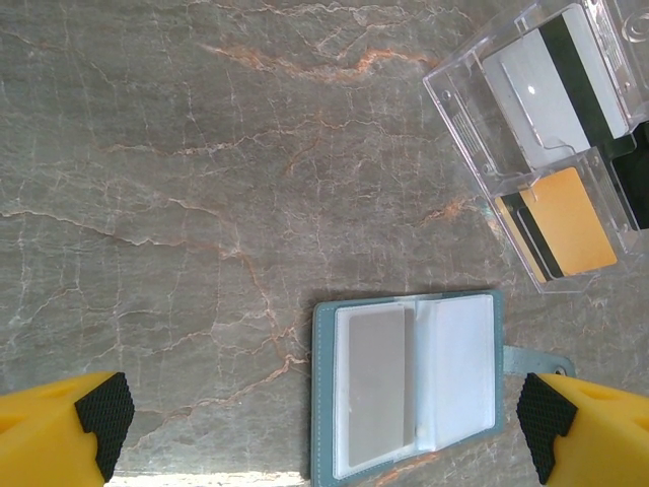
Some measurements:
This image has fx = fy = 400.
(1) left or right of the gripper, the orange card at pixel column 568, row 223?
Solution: My answer: right.
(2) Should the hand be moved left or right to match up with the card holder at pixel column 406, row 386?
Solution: Pretty sure it's right.
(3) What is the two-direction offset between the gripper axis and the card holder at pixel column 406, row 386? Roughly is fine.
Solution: Aligning the claw with the card holder at pixel column 406, row 386 in the end effector's frame takes 5 centimetres to the right and 11 centimetres down.
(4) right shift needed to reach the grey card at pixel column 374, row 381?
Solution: yes
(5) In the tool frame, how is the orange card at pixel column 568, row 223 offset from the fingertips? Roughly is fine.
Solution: The gripper should go 17 centimetres to the right, 4 centimetres down and 20 centimetres forward.
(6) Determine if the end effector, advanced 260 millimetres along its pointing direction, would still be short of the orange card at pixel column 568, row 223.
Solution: no
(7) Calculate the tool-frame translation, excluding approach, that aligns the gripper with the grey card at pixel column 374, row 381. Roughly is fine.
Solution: The sideways and vertical offset from the gripper's axis to the grey card at pixel column 374, row 381 is 3 centimetres to the right and 10 centimetres down.
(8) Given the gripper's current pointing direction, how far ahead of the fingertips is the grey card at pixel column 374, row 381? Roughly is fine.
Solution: Still 11 centimetres.
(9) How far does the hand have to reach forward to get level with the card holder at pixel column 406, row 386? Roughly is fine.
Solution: 11 centimetres ahead.
